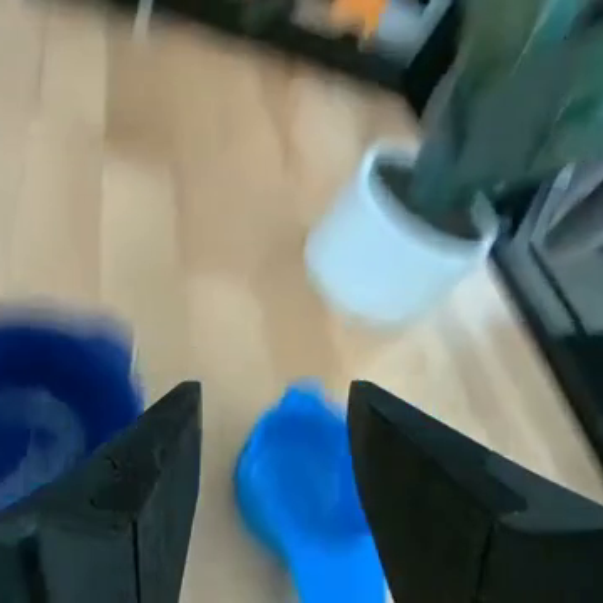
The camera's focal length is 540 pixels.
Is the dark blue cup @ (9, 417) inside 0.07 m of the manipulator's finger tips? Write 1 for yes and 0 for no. 0
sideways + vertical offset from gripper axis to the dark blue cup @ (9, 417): left: 0.094 m; down: 0.057 m
